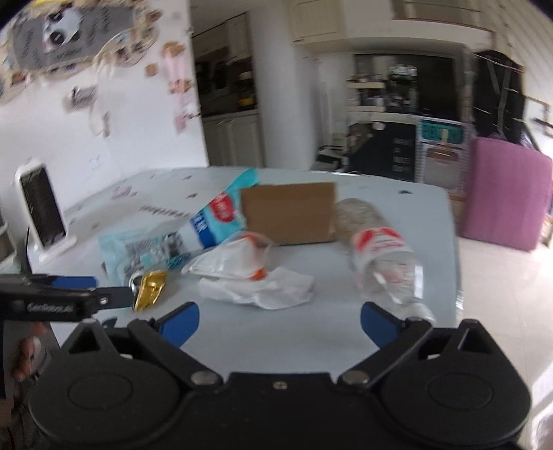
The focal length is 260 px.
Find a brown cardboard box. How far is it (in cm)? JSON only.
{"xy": [287, 213], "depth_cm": 34.7}
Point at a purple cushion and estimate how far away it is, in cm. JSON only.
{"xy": [498, 214], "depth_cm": 138.5}
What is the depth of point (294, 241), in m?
0.369
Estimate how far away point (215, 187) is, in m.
0.680
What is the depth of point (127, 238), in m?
0.321
